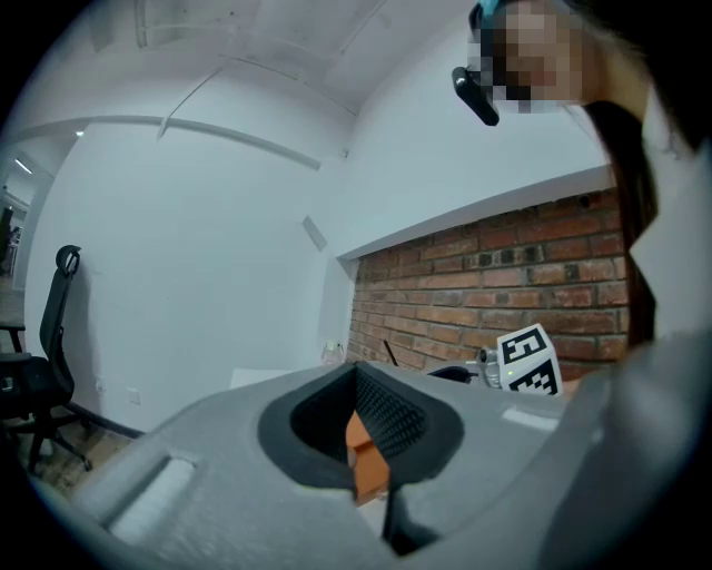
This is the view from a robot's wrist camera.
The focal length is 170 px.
- point (366, 303) observed depth: 0.92 metres
- camera range to point (244, 350): 0.80 metres
- distance from camera to point (280, 266): 0.96 metres
- deeper object, point (359, 263) vs point (382, 335): point (359, 263)
- point (260, 314) distance from viewpoint: 0.87 metres
- depth at point (308, 333): 0.99 metres
